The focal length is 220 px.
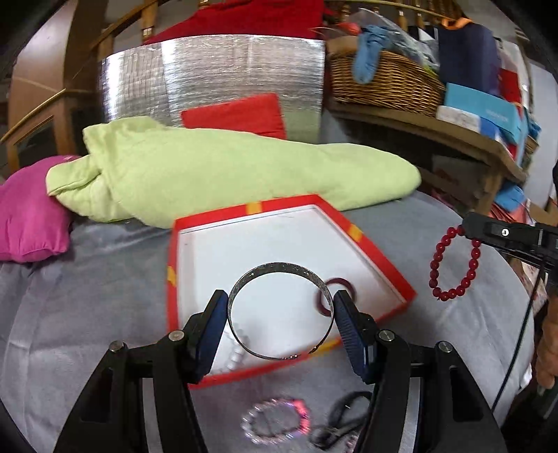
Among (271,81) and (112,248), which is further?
(271,81)

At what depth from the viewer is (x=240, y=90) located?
74.0 centimetres

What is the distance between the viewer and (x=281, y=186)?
14.81 inches

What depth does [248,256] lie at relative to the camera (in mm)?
301

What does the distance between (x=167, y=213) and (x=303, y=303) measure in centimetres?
25.7

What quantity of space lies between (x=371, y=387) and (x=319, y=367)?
0.188 feet

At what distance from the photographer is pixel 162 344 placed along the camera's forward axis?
0.067 meters

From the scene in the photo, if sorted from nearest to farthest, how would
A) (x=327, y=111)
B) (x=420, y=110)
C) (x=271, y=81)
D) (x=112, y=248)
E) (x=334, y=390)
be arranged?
(x=334, y=390), (x=112, y=248), (x=420, y=110), (x=271, y=81), (x=327, y=111)

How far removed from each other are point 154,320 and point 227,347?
101 millimetres

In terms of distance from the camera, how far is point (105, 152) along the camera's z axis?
27.0 centimetres

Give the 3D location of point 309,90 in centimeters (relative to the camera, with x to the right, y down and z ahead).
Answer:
(14.1, -67.9, 79.4)

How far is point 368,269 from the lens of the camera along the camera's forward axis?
0.278 m

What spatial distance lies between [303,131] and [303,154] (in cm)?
61.8

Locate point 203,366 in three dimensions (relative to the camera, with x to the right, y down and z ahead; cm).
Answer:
(-2.9, 4.9, 6.9)

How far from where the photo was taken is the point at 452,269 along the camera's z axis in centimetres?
28.1

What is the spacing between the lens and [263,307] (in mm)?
233

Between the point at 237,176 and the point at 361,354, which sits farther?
the point at 237,176

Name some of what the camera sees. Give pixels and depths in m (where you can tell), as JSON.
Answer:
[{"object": "dark ring", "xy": [344, 284]}, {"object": "pink bracelet", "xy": [277, 420]}, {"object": "red bracelet", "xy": [453, 261]}, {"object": "red tray", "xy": [374, 251], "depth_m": 0.274}]
